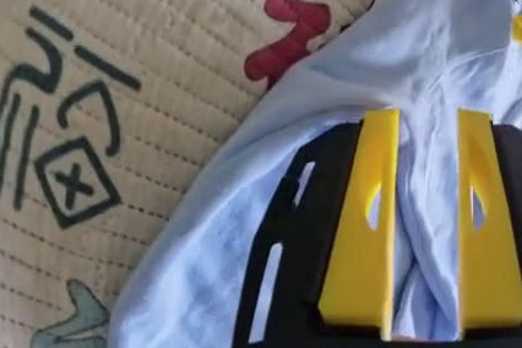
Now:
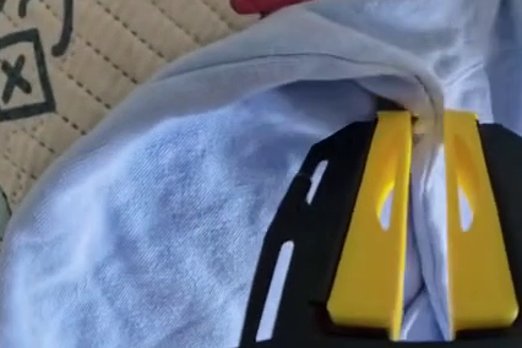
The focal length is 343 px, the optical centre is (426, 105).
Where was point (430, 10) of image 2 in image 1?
[399, 45]
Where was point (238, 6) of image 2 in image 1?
[251, 75]
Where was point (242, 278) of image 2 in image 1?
hidden
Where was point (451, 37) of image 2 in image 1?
[416, 63]
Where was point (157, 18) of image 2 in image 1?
[191, 102]
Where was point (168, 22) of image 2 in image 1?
[200, 103]
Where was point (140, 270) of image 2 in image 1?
[214, 308]
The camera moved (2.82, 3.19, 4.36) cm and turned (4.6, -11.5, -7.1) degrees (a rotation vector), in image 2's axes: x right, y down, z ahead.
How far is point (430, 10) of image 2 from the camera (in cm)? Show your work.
Match in image 1: (399, 45)
Lens distortion: small
Without the rotation = (399, 45) rotated by (-4.6, 11.5, 7.1) degrees = (474, 74)
Disparity in y = 74 - 10 = 64 px
Pixels from centre = 74 - 105 = -31 px
Depth = (focal length * move down - pixels from centre * move ahead) / disparity = (343 * 3.19 - (-31) * 4.36) / 64 = (1094.17 - (-135.16)) / 64 = 1229.33 / 64 = 19.2 cm
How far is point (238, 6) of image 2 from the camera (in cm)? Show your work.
Match in image 1: (251, 75)
Lens distortion: too large to triangulate
Depth ~ 13.1 cm
